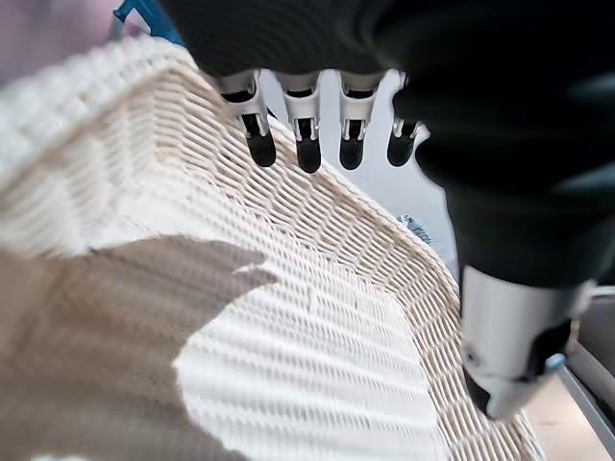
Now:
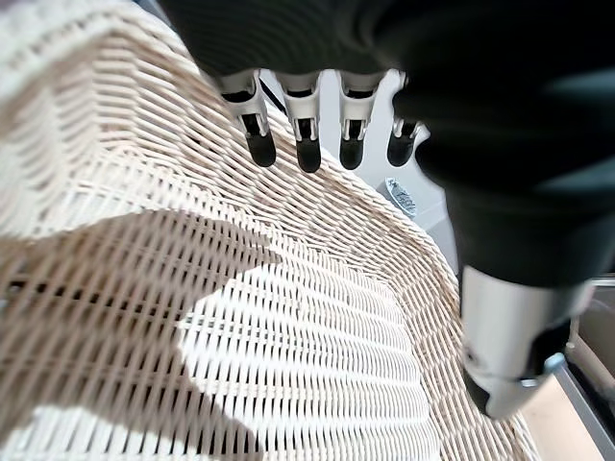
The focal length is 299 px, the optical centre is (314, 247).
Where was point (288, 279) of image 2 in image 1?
[301, 280]
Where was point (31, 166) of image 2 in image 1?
[106, 161]
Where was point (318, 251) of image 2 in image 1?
[328, 259]
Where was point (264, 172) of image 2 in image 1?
[281, 184]
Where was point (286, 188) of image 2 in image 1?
[300, 200]
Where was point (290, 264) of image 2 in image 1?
[303, 268]
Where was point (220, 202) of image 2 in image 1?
[244, 209]
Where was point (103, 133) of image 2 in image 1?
[156, 148]
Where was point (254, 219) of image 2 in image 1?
[272, 226]
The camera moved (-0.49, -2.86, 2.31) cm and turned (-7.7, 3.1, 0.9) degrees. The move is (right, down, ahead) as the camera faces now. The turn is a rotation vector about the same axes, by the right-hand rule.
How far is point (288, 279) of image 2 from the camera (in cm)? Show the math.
Match in image 1: (301, 280)
Lens distortion: small
Without the rotation = (301, 280) rotated by (7.7, -3.1, -0.9) degrees = (285, 240)
Parallax in y = 240 - 279 = -39 px
Pixels from centre = 240 - 247 = -7 px
Depth = (focal length * move down - pixels from centre * move ahead) / parallax = (299 * (-2.86) - (-7) * 2.31) / (-39) = (-855.14 - (-16.17)) / (-39) = -838.97 / (-39) = 21.5 cm
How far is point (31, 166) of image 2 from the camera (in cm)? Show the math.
Match in image 1: (106, 161)
Lens distortion: small
Without the rotation = (106, 161) rotated by (7.7, -3.1, -0.9) degrees = (68, 115)
Parallax in y = 115 - 166 = -51 px
Pixels from centre = 115 - 247 = -132 px
Depth = (focal length * move down - pixels from centre * move ahead) / parallax = (299 * (-2.86) - (-132) * 2.31) / (-51) = (-855.14 - (-304.92)) / (-51) = -550.22 / (-51) = 10.8 cm
